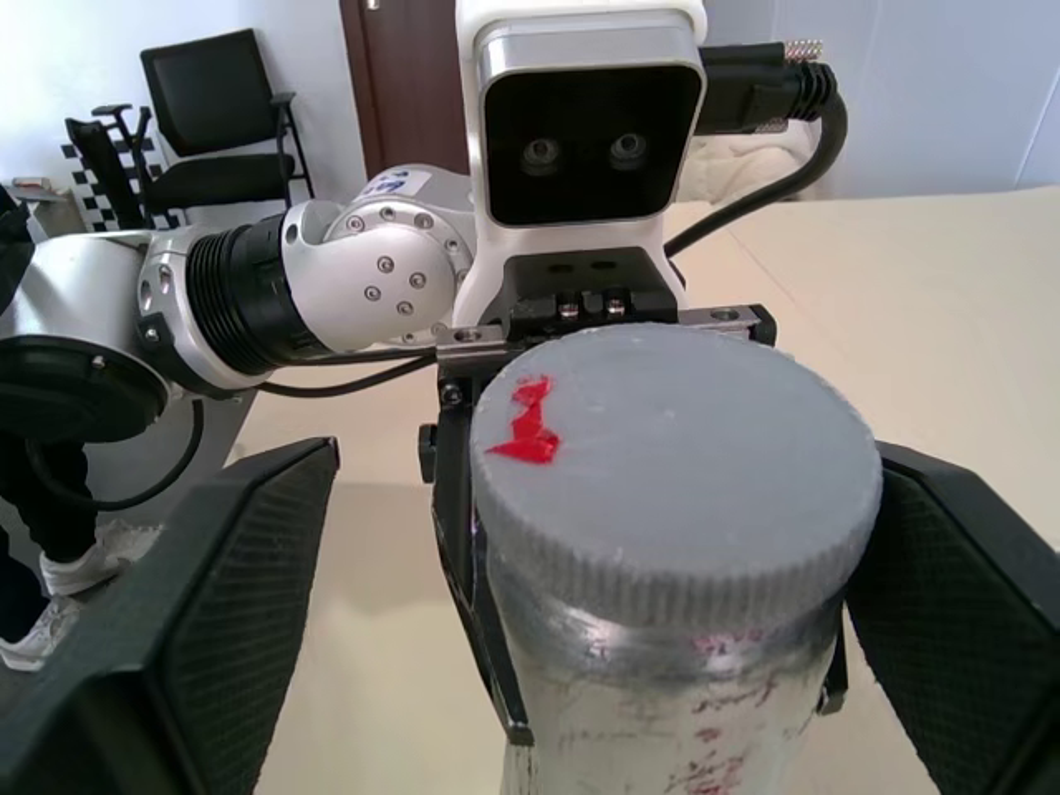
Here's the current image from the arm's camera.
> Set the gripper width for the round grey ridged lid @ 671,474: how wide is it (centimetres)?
Close to 4.5 cm.
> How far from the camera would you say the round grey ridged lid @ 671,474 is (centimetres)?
The camera is 7.1 cm from the round grey ridged lid @ 671,474.
